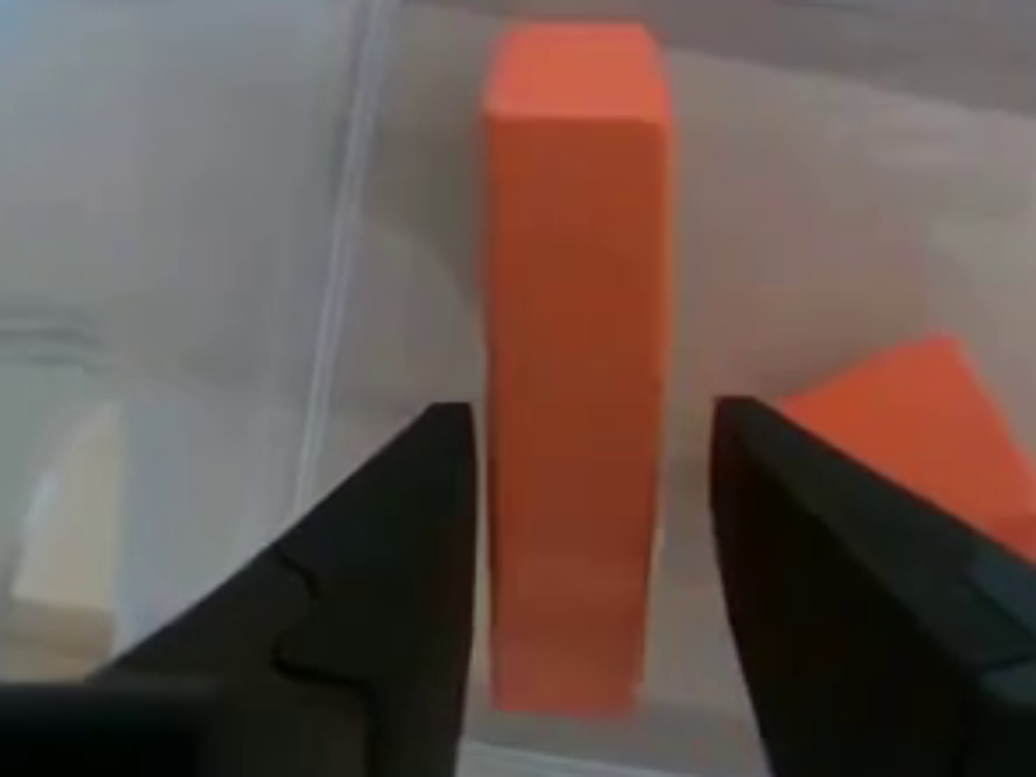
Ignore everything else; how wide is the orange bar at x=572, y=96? 0.014 meters
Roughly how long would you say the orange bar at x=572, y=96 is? 0.065 meters
